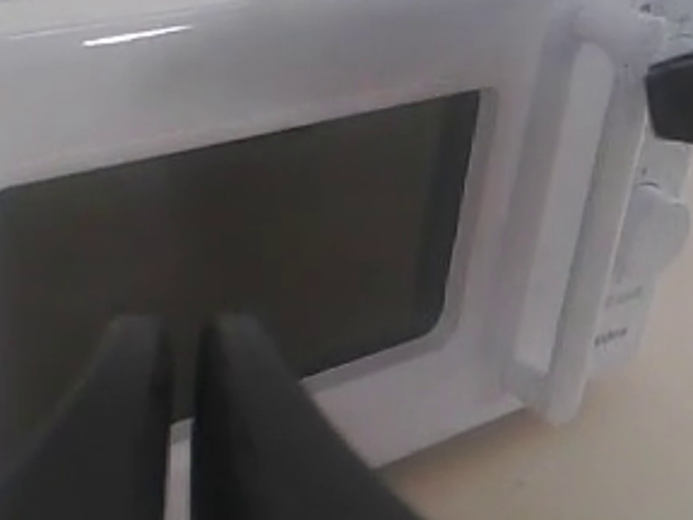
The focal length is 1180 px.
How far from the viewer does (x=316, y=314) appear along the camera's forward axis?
18.98 inches

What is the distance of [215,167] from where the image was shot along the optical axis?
407 mm

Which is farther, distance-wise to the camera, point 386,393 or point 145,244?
point 386,393

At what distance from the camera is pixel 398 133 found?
456 millimetres

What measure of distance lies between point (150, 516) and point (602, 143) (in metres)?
0.452

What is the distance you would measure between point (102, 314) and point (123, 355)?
0.310 m

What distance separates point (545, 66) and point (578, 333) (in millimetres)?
135

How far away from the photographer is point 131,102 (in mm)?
367

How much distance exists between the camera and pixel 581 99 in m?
0.501

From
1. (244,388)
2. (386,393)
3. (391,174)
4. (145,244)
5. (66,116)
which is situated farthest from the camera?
(386,393)

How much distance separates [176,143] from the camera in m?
0.387

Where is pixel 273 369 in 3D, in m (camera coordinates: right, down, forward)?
(-0.006, 0.009, 0.101)

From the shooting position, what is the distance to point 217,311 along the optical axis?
1.464 ft

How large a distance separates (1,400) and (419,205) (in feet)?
0.610

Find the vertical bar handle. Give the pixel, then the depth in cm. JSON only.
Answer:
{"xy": [564, 210], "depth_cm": 52.8}

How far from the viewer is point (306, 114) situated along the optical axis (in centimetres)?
41.8

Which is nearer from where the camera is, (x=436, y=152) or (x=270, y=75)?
(x=270, y=75)

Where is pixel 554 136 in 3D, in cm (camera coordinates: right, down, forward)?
(8.6, -5.2, 50.5)
